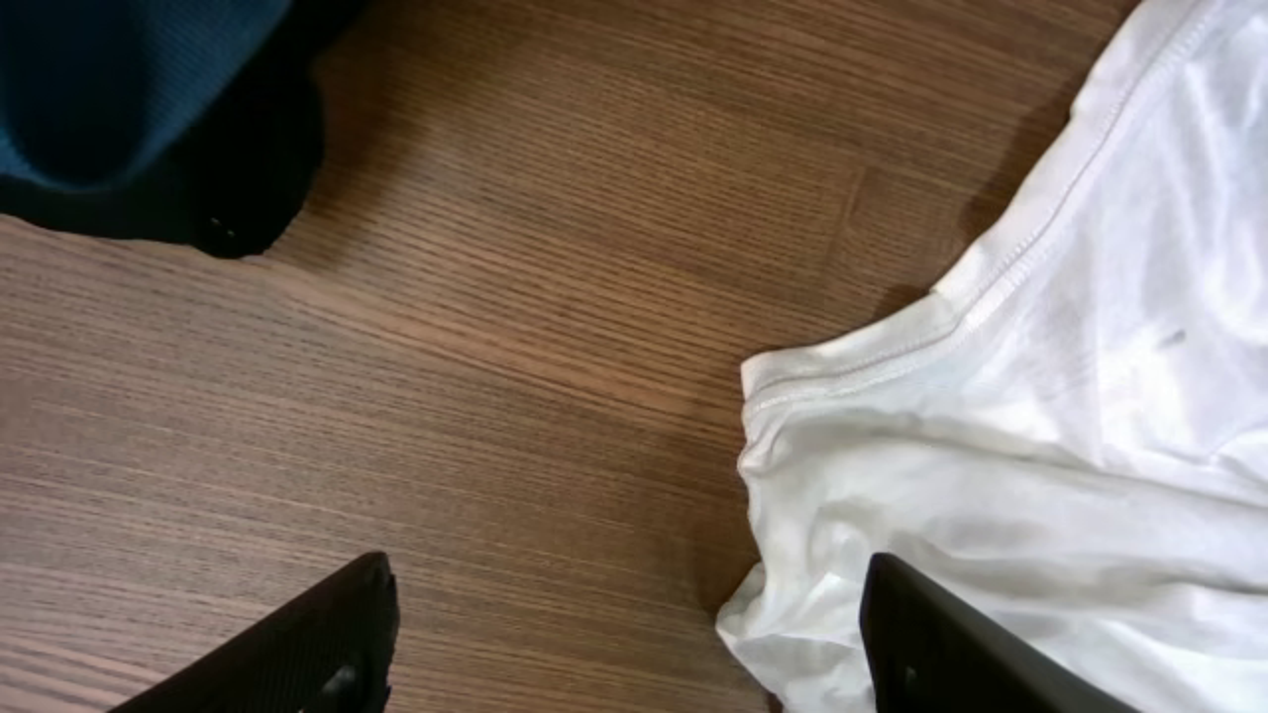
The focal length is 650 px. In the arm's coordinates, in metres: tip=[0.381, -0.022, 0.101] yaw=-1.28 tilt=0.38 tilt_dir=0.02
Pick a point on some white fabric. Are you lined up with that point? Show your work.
White fabric: at (1015, 438)
Spot straight below the gripper: (595, 431)
Error right in the picture ≈ 0.146 m
Error up in the picture ≈ -0.004 m
Picture right, in the arm's axes = (cos(yaw), sin(yaw)) = (cos(-1.28), sin(-1.28)) = (0.287, -0.958)
Picture up, in the arm's axes = (-sin(yaw), cos(yaw)) = (0.958, 0.287)
Move = error right × picture right + error up × picture up = 0.146 × (0.287, -0.958) + (-0.004) × (0.958, 0.287) = (0.038, -0.141) m
Goal = tip + move = (0.381, -0.022) + (0.038, -0.141) = (0.419, -0.163) m
Length of the move = √(0.038² + (-0.141)²) = 0.146 m
Lined up (within 0.02 m)? 0.146 ≥ 0.02, so no
